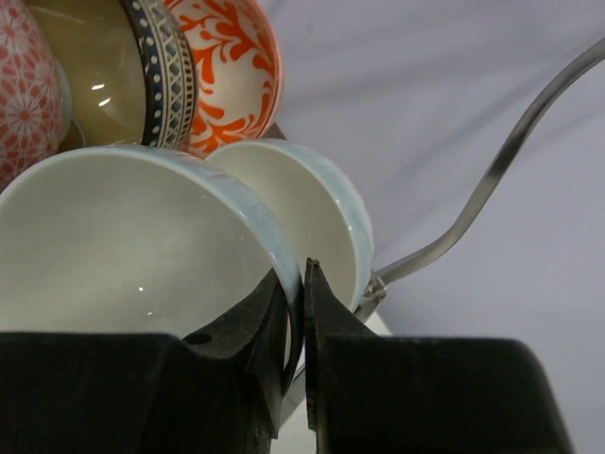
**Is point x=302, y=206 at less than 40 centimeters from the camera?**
yes

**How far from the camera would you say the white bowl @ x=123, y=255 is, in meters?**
The camera is 0.160 meters from the white bowl @ x=123, y=255.

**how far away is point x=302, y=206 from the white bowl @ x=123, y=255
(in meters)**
Approximately 0.083 meters.

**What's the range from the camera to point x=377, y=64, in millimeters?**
Roughly 340 millimeters from the viewpoint.

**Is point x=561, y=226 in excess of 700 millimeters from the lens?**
no

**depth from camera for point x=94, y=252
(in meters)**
Estimated at 0.154 meters.

